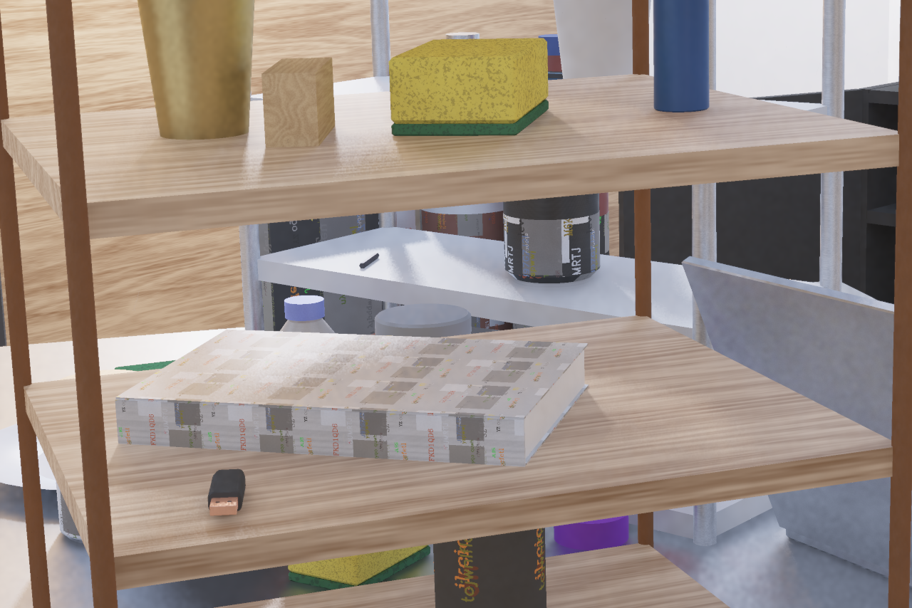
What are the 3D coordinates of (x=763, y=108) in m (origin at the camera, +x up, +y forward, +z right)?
(0.104, 1.018, 0.164)

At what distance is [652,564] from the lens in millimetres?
1231

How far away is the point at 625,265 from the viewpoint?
1487 millimetres

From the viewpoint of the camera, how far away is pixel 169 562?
0.836 meters

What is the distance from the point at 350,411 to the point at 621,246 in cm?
154.4

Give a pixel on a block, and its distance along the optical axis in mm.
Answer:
(298, 102), 928 mm

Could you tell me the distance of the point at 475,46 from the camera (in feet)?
3.260

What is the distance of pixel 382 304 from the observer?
5.743 feet

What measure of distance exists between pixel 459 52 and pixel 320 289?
571 mm

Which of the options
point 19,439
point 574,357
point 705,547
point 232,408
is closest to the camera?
point 232,408

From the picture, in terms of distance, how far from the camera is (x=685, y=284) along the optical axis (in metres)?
1.416

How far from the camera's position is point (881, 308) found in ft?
3.547

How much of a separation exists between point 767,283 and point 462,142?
30.2cm

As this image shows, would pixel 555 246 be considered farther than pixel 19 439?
Yes

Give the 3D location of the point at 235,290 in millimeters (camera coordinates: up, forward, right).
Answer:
(30, 4368, -504)

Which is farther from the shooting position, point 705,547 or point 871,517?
point 705,547

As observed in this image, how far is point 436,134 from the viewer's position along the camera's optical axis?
3.130 ft

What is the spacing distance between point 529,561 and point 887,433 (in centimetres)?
23.1
